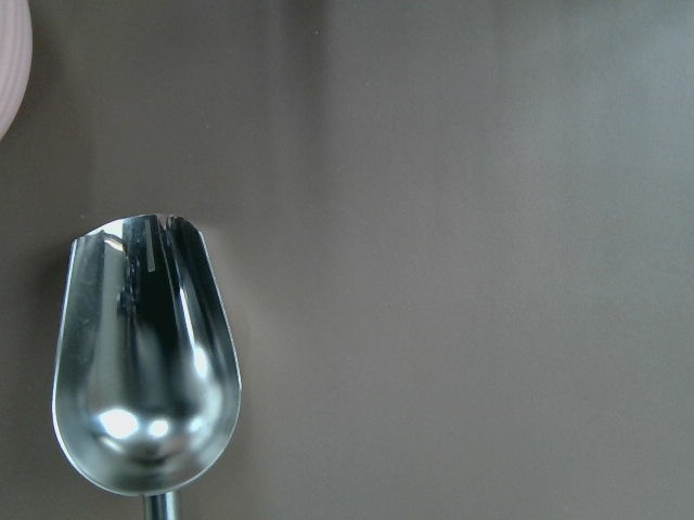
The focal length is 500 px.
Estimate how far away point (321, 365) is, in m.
0.304
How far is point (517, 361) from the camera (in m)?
0.311
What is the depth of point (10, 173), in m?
0.285
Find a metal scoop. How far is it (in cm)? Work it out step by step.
Pixel: (148, 381)
Edge pixels: (137, 494), (162, 217)
Size in the image = √((162 − 137)² + (494 − 217)²) = 278 px
True size ≈ 14.7 cm
Distance = focal length × true size / size in the image = 500 × 14.7 / 278 = 26.4 cm
